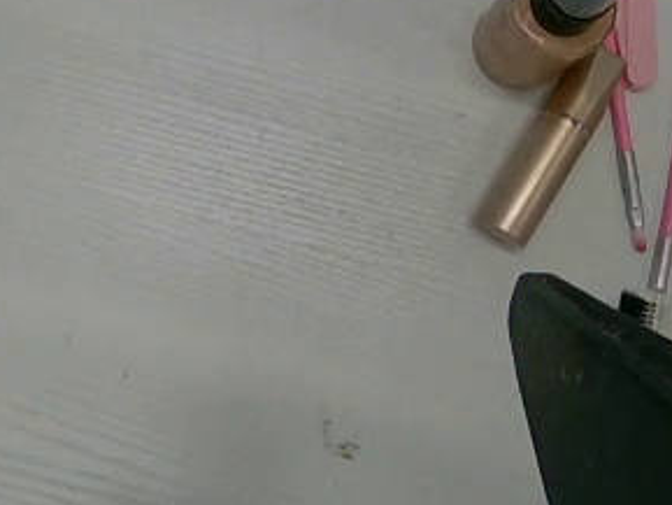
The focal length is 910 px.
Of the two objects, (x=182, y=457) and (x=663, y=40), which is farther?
(x=663, y=40)

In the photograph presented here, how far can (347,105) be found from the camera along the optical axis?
340 millimetres

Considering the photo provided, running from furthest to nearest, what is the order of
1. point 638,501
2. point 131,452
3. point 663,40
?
point 663,40 → point 131,452 → point 638,501

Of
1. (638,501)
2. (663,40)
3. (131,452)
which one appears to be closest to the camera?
(638,501)

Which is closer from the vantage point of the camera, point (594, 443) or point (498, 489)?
point (594, 443)

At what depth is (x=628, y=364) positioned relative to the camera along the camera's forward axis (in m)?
0.10

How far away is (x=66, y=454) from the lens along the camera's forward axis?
1.061 ft

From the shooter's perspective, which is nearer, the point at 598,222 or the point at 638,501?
the point at 638,501

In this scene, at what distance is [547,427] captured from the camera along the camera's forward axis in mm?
136

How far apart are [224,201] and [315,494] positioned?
0.11 metres

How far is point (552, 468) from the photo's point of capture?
13.4 cm

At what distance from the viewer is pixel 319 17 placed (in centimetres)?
34.0

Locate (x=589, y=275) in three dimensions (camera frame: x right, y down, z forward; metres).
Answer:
(0.093, 0.008, 0.345)

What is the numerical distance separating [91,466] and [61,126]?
0.12 m

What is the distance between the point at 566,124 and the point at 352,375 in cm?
11.8

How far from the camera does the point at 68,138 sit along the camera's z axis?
0.33 meters

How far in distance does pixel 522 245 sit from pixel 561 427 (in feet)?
0.68

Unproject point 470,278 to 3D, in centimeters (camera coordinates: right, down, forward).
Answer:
(4.9, 0.9, 34.0)

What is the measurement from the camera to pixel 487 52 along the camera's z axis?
1.080ft

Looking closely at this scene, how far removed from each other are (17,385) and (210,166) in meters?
0.10

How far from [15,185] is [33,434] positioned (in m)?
0.09

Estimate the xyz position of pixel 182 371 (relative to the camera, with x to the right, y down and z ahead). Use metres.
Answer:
(-0.056, 0.042, 0.329)

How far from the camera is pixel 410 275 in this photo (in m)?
0.34
